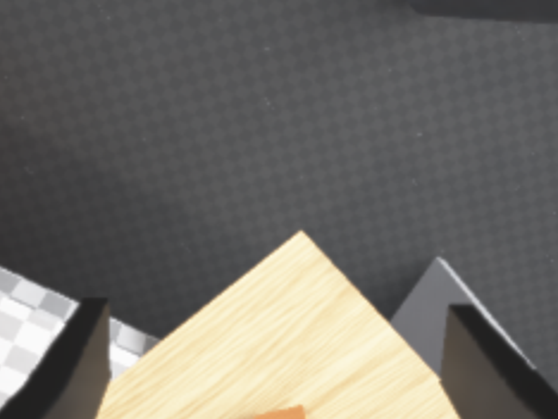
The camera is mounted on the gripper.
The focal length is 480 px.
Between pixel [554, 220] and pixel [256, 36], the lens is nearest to pixel [256, 36].
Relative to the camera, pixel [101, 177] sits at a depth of 92.2 cm.
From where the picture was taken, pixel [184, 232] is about 98.9 cm away.
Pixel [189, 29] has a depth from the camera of 82.2 cm.
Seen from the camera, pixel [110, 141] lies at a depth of 89.4 cm.
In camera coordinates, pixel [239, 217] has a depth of 98.9 cm.
